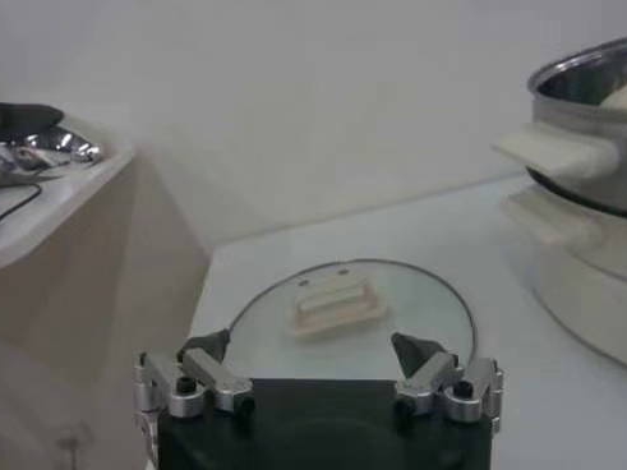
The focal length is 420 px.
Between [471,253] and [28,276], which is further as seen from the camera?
[28,276]

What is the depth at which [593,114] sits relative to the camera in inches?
11.33

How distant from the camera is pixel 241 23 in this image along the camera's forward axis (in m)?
0.59

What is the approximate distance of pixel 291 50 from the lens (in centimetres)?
61.3

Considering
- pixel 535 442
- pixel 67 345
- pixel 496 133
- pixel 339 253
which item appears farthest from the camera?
pixel 67 345

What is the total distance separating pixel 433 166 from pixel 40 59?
24.71 inches

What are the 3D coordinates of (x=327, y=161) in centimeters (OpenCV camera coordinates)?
(2.2, -11.9, 68.9)

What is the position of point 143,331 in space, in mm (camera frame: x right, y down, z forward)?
(-344, 195, 833)

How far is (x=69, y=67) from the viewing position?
2.003 feet

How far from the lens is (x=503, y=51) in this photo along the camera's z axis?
62.5cm

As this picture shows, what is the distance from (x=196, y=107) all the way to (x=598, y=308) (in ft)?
1.87

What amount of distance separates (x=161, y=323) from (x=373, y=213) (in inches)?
18.51

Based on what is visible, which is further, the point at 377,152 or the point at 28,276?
the point at 28,276

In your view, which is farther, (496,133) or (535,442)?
(496,133)

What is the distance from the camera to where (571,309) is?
385 millimetres

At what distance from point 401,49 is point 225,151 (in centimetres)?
30.9

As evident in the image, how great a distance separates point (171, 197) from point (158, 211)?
0.04 meters

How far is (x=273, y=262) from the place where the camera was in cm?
64.3

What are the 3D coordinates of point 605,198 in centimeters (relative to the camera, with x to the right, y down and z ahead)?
(20.8, -2.6, 30.6)

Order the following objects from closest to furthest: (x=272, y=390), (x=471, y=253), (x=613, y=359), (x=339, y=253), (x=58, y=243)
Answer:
(x=272, y=390) < (x=613, y=359) < (x=471, y=253) < (x=339, y=253) < (x=58, y=243)

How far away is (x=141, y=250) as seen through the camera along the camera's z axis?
2.466ft

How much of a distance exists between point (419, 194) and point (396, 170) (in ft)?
0.20

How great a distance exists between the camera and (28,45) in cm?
59.5
